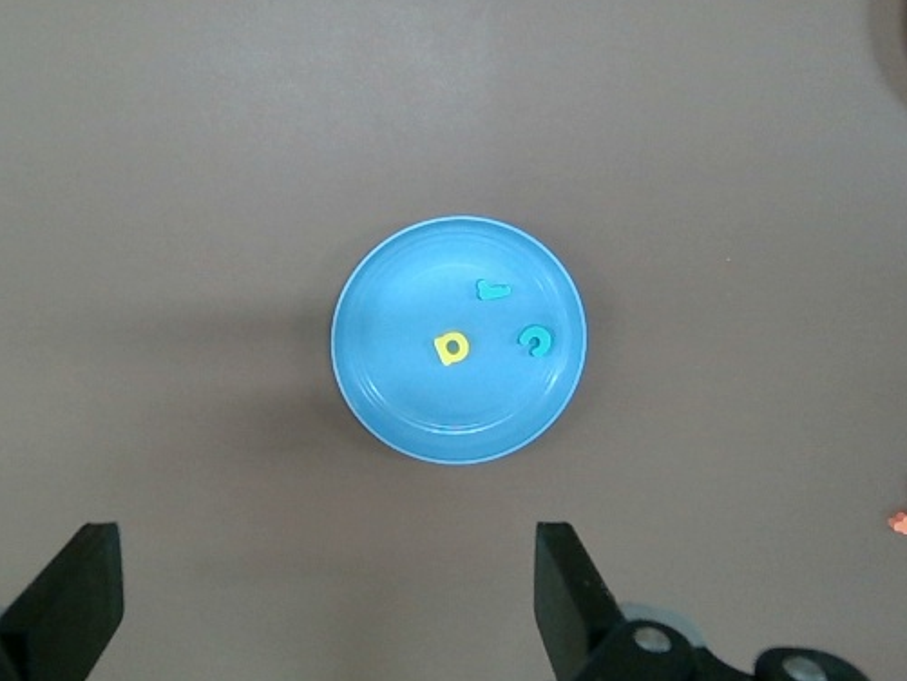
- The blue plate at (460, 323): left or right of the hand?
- right
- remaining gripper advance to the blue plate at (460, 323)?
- 39.8cm
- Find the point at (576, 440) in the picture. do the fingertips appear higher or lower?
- lower
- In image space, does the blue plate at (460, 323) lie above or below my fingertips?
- above
